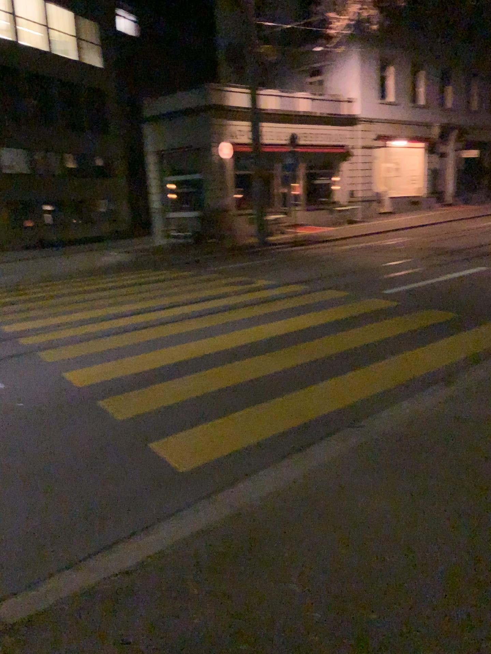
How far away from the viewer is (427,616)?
2.14 metres

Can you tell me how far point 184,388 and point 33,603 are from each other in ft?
8.73

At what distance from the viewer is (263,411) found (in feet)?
14.9

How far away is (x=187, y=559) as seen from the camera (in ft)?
8.74

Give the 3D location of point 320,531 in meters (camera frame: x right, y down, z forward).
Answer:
(0.39, 1.09, 2.80)

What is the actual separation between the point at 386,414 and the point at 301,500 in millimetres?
1496

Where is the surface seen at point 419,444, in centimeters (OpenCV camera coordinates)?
(120, 86, 374)

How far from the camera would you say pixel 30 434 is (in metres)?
4.25

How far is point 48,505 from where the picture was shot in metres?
3.32

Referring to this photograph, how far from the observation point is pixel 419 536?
8.82 ft

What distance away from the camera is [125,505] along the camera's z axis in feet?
10.8

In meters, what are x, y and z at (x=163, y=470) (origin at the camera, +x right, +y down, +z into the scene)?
(-0.55, 1.02, 3.69)

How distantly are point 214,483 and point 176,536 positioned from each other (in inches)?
24.6

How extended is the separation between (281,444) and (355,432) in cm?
58

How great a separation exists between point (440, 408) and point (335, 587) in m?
2.34

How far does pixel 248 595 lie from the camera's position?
2334 mm

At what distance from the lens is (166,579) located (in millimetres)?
2502
